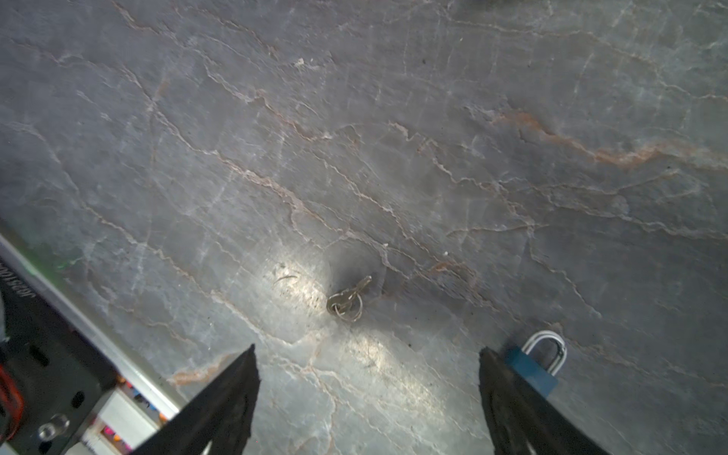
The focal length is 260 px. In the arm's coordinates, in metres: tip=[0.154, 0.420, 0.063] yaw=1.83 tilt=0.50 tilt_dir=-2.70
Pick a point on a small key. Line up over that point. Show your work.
Small key: at (346, 302)
Spot straight below the gripper: (374, 314)
Offset right in the picture ≈ -0.015 m
Offset up in the picture ≈ 0.008 m
Picture right, in the arm's axes = (cos(yaw), sin(yaw)) = (cos(1.83), sin(1.83)) = (-0.256, 0.967)
Picture up, in the arm's axes = (-sin(yaw), cos(yaw)) = (-0.967, -0.256)
Move = offset right * picture right + offset up * picture up = -0.015 * (-0.256, 0.967) + 0.008 * (-0.967, -0.256) = (-0.004, -0.017) m
Target = tip + move = (0.154, 0.420) + (-0.004, -0.017) = (0.150, 0.403) m
Length of the move = sqrt((-0.004)^2 + (-0.017)^2) = 0.017 m
Already lined up (within 0.02 m)? 0.017 < 0.02, so yes
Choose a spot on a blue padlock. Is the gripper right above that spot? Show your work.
Blue padlock: at (532, 372)
Spot straight below the gripper: (374, 314)
Offset right in the picture ≈ 0.083 m
Offset up in the picture ≈ -0.023 m
Picture right, in the arm's axes = (cos(yaw), sin(yaw)) = (cos(1.83), sin(1.83)) = (-0.256, 0.967)
Picture up, in the arm's axes = (-sin(yaw), cos(yaw)) = (-0.967, -0.256)
Move = offset right * picture right + offset up * picture up = 0.083 * (-0.256, 0.967) + (-0.023) * (-0.967, -0.256) = (0.001, 0.086) m
Target = tip + move = (0.154, 0.420) + (0.001, 0.086) = (0.155, 0.506) m
Length of the move = sqrt(0.001^2 + 0.086^2) = 0.086 m
Lined up (within 0.02 m)? 0.086 >= 0.02, so no
